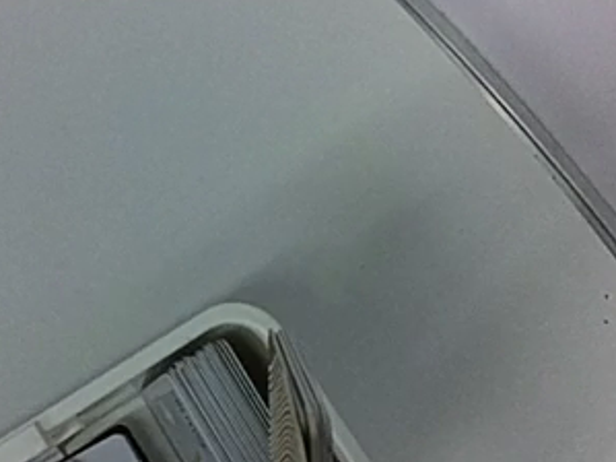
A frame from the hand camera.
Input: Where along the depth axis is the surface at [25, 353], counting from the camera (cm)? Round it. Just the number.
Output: 23
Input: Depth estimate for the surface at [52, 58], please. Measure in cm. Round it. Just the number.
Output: 26
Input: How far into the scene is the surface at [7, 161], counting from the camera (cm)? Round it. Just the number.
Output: 25
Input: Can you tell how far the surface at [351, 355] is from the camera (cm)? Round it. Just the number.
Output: 26
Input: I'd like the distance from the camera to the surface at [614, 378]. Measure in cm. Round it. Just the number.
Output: 29
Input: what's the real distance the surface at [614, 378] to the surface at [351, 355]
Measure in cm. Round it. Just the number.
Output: 13
